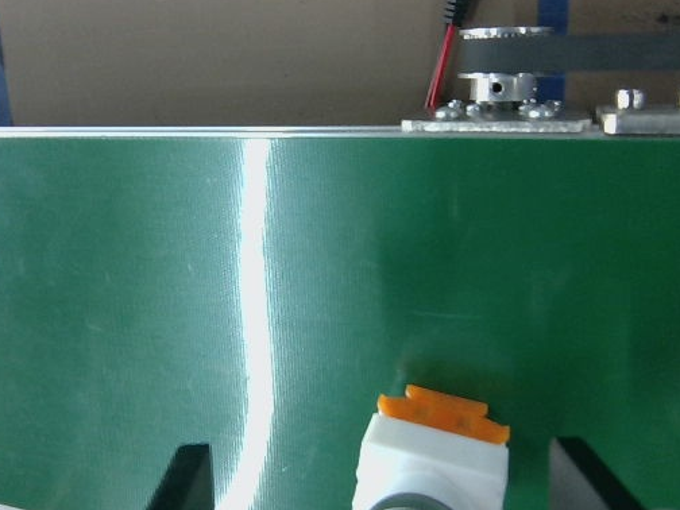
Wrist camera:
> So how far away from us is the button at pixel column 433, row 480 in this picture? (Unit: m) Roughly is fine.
roughly 0.17 m
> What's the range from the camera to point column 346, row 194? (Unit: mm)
roughly 180 mm
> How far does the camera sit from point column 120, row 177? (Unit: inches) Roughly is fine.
roughly 8 in
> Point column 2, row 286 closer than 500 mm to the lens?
yes
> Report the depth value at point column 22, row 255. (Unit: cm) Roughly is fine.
roughly 22 cm
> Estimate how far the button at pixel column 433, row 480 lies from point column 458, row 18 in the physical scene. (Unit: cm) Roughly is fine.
roughly 15 cm
